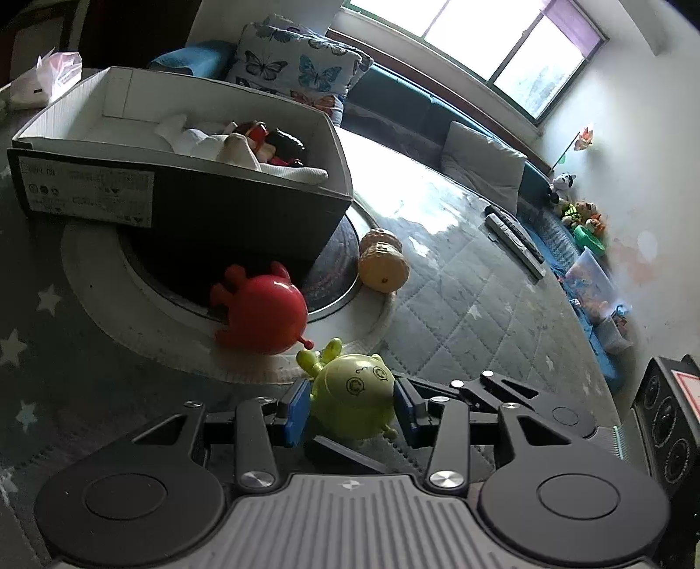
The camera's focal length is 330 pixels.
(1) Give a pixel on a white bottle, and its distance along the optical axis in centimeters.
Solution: I can't see the white bottle here.
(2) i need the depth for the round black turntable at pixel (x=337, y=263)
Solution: ~29.5 cm
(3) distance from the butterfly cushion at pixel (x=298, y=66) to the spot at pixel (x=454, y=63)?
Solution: ~158.3 cm
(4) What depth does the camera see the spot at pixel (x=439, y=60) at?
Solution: ~188.6 cm
